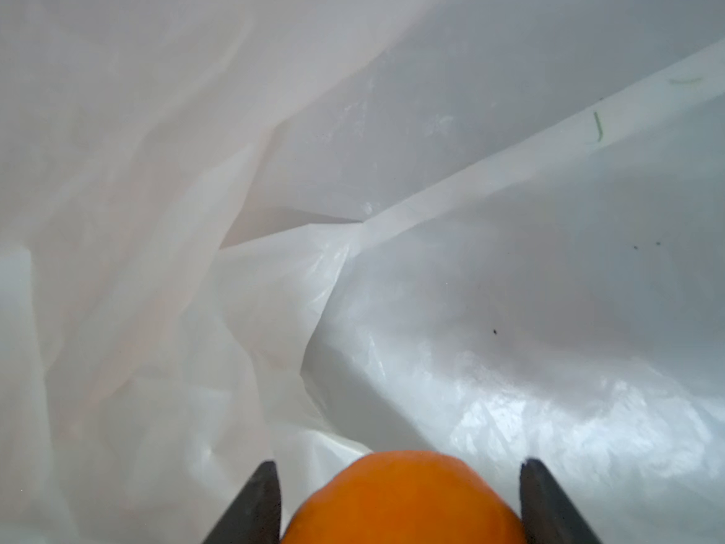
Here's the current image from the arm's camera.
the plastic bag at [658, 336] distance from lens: 12.5 cm
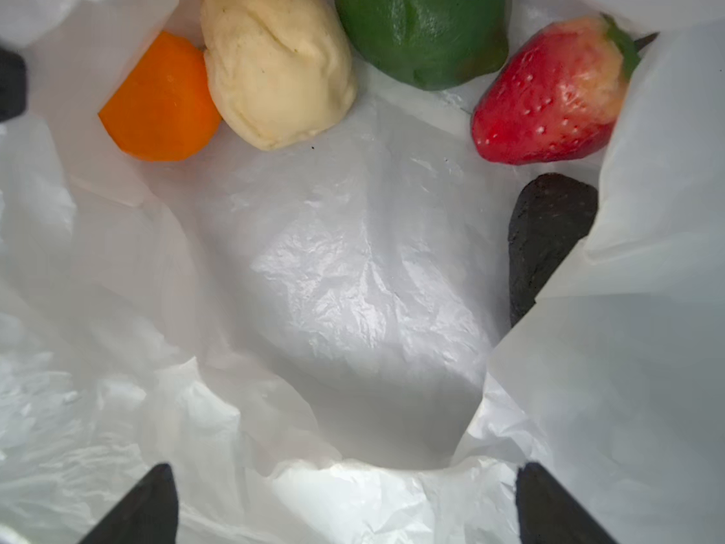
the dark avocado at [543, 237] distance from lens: 18.9 cm
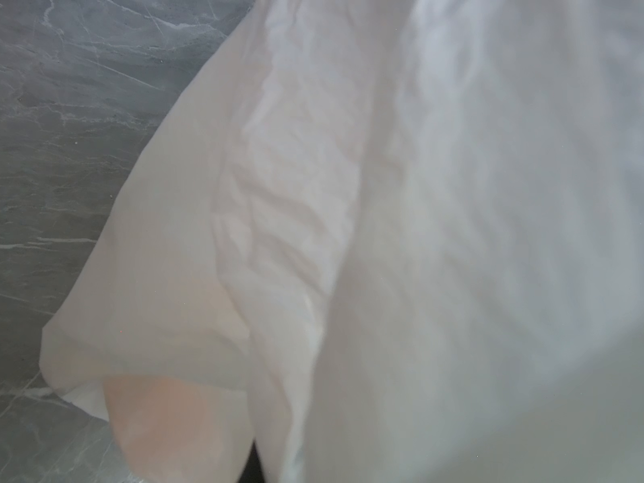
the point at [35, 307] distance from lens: 17.7 cm
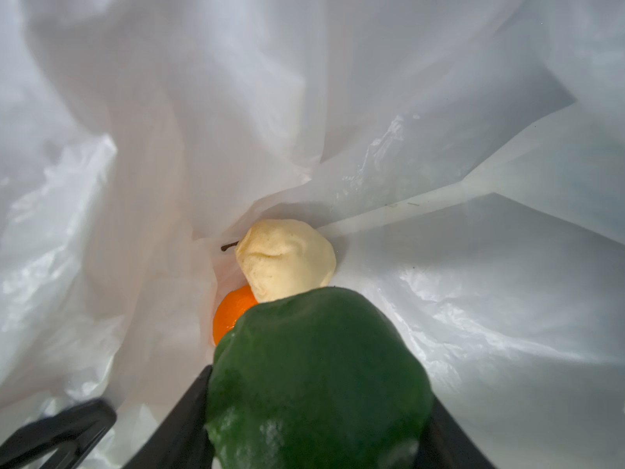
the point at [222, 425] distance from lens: 7.1 cm
